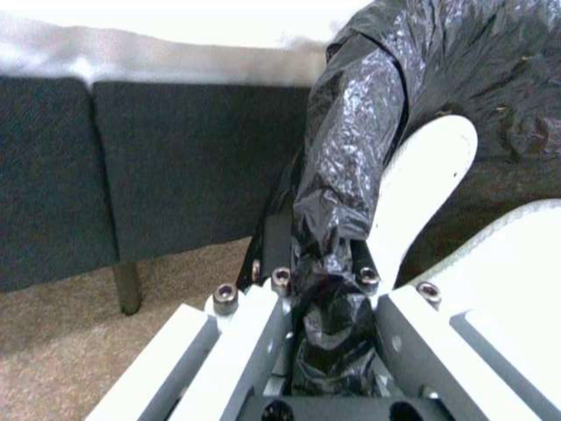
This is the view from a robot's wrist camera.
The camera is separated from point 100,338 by 393 millimetres.
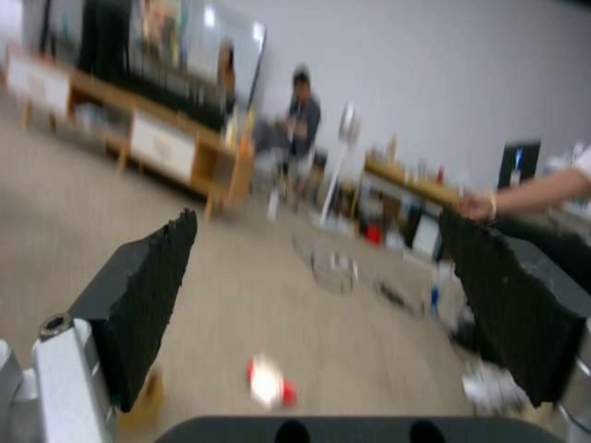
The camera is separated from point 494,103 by 4016 millimetres.
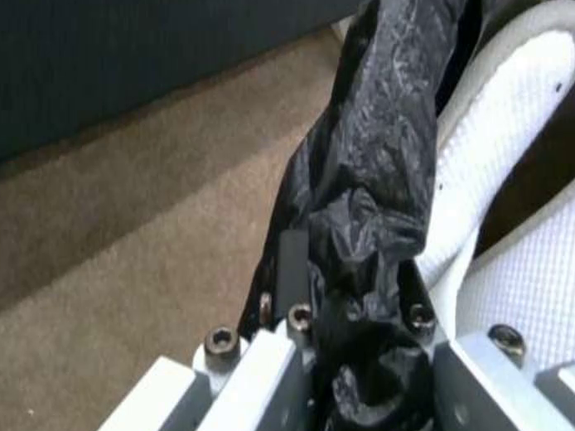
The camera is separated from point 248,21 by 427 millimetres.
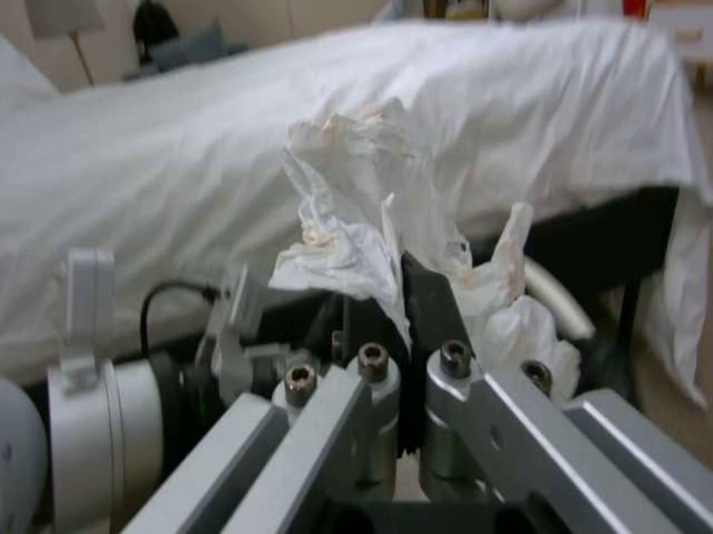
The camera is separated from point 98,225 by 487 millimetres.
